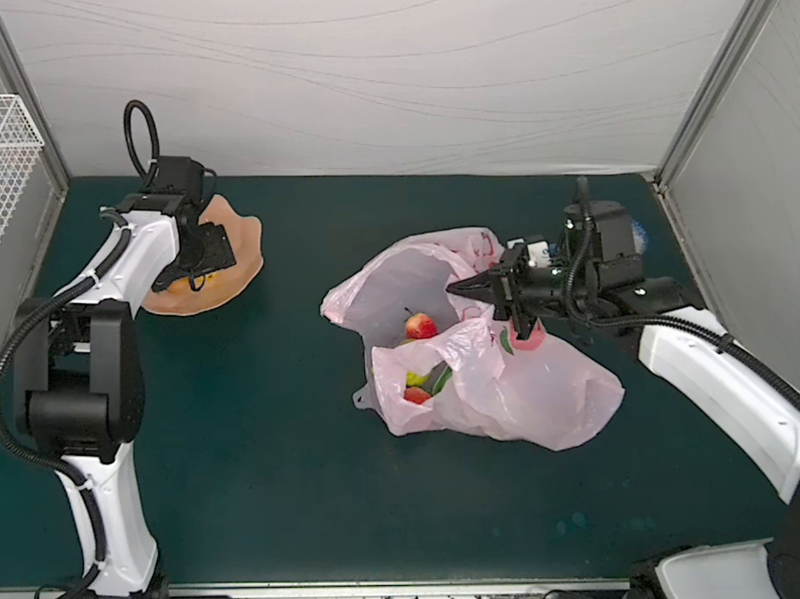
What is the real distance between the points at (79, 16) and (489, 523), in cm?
96.1
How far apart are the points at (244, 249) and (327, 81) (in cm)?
32.8
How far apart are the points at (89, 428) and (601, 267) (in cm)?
51.0
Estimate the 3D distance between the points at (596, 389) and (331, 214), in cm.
49.1
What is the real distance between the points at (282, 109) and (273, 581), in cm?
74.6
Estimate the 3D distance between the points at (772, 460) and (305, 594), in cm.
55.1
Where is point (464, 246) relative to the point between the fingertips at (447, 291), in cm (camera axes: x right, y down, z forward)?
3.3, -5.6, 6.3
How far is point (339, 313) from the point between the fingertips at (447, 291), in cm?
16.1
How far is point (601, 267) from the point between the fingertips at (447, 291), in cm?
20.7
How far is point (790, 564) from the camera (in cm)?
46.4
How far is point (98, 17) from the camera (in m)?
1.007
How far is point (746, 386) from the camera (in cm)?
50.8
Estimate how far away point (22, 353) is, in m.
0.530
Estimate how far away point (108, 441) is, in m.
0.536
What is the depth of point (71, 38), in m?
1.033
